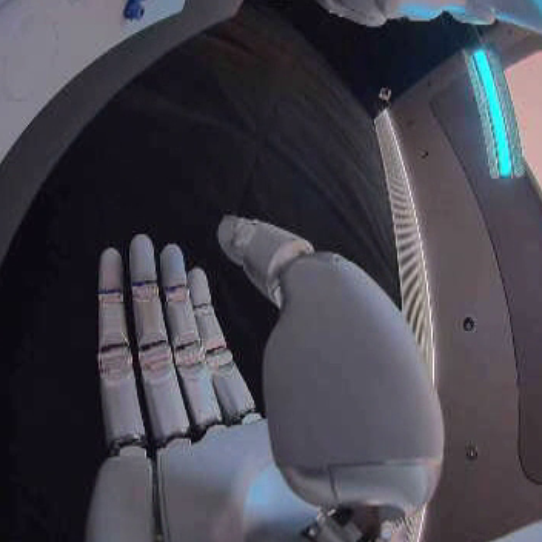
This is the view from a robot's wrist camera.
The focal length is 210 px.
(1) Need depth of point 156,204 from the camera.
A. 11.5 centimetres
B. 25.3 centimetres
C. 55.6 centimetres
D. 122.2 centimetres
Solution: C. 55.6 centimetres
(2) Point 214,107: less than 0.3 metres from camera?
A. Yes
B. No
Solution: B. No
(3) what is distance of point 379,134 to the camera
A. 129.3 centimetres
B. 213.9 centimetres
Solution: B. 213.9 centimetres
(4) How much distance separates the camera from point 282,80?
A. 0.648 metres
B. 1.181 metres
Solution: B. 1.181 metres
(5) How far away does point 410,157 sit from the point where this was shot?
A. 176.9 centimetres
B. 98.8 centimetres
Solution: A. 176.9 centimetres
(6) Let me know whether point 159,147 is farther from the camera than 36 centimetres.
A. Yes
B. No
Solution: A. Yes
